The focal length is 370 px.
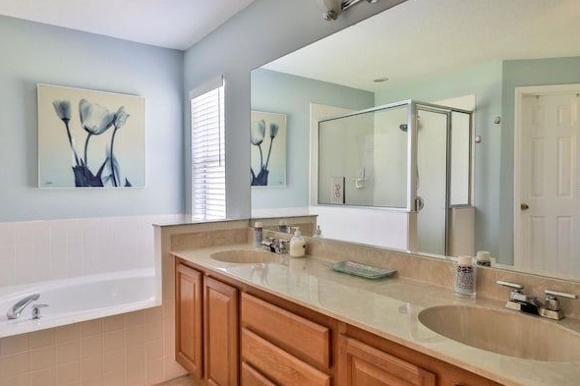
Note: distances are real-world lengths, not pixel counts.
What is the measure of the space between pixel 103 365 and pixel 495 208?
2.36 meters

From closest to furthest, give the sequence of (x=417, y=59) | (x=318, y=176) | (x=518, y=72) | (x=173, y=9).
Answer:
(x=518, y=72)
(x=417, y=59)
(x=318, y=176)
(x=173, y=9)

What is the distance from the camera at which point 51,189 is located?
2.94m

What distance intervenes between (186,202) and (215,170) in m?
0.68

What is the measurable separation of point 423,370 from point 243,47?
239 centimetres

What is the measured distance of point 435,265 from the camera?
5.03 ft

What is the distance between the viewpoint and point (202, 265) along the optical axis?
6.80 ft

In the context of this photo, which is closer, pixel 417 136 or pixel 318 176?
pixel 417 136

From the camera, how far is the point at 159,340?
250cm

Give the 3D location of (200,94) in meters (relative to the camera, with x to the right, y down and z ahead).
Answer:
(-0.78, -0.85, 3.23)

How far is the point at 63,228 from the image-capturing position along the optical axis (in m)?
3.01

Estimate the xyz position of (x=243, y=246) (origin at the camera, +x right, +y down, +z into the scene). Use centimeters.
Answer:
(-32, 37, 257)

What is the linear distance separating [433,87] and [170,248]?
1844mm

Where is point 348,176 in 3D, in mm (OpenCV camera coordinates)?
(324, -93, 2047)

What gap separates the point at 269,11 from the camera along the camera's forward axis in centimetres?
242

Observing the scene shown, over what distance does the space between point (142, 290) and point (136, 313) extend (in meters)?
0.81

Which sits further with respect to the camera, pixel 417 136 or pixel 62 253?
pixel 62 253

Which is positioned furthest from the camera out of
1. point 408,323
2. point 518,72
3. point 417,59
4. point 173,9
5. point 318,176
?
point 173,9

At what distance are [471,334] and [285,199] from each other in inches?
56.5

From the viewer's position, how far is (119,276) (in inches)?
124

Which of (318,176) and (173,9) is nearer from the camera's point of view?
(318,176)

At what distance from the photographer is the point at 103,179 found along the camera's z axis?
3.15m

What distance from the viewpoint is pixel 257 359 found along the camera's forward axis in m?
1.67
